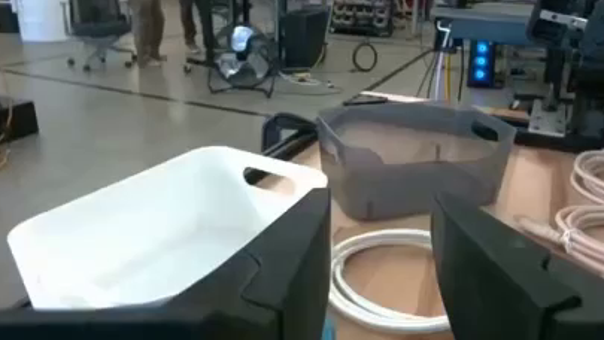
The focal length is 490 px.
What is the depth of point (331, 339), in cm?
23.6
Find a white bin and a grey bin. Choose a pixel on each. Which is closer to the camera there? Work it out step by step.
White bin: pixel (117, 249), depth ≈ 36.3 cm
Grey bin: pixel (398, 143), depth ≈ 67.1 cm
Comparison: 36.3 < 67.1
Closer: white bin
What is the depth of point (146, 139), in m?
3.095
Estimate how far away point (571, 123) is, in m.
0.691
